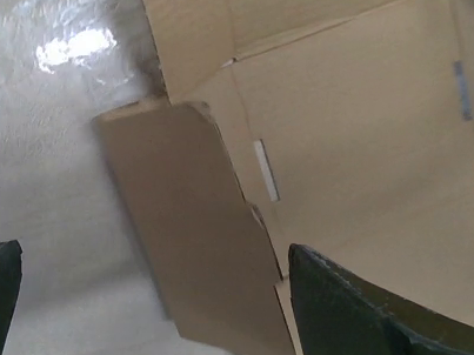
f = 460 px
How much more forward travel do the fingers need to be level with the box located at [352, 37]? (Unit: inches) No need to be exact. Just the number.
4
